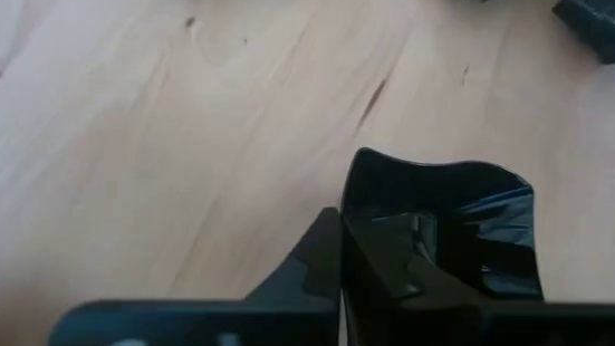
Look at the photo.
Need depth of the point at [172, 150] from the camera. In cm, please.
13.9cm
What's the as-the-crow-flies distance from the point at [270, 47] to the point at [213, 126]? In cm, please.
4.2cm
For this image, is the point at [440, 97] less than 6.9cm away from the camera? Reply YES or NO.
NO
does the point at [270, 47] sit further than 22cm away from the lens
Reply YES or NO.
NO
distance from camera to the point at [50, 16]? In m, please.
0.133m
